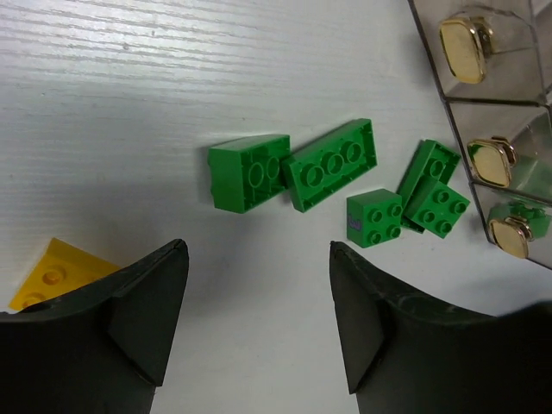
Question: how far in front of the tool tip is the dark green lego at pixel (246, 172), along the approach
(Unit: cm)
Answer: 3.7 centimeters.

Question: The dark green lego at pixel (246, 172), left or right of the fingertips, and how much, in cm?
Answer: 0.6 centimeters left.

